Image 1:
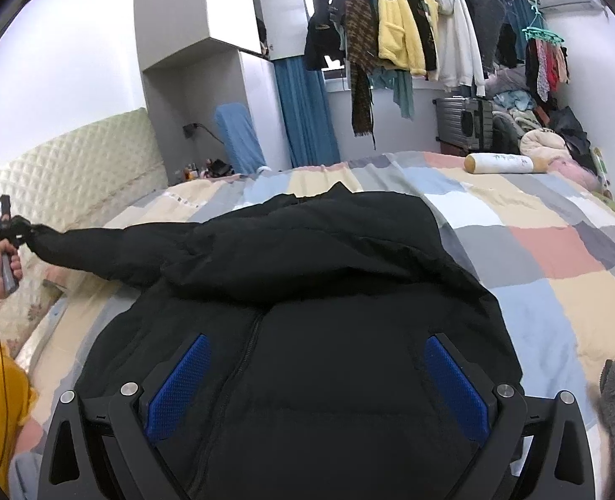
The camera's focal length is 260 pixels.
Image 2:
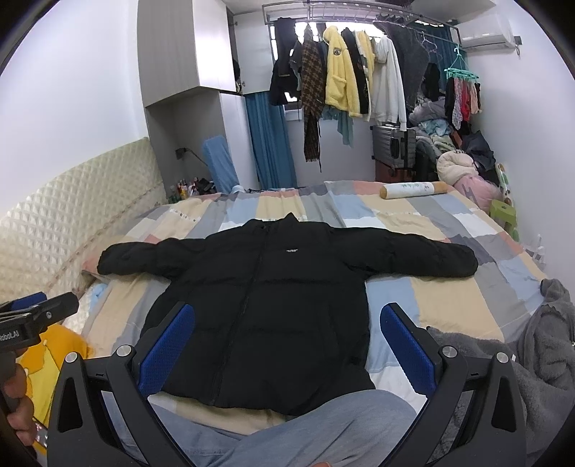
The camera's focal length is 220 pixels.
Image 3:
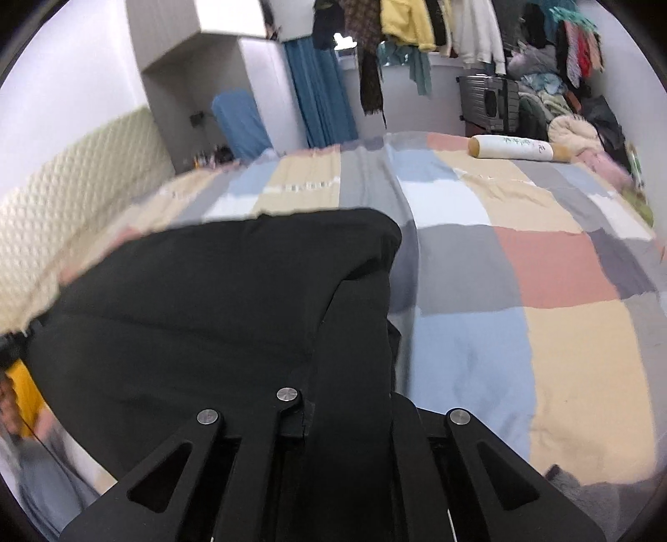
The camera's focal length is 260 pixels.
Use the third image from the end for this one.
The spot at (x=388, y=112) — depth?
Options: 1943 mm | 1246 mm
1943 mm
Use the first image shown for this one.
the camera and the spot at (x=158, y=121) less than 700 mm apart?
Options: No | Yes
No
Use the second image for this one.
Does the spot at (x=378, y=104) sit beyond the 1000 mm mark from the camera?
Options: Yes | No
Yes
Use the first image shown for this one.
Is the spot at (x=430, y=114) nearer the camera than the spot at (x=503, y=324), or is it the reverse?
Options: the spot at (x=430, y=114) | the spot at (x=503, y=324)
the spot at (x=503, y=324)
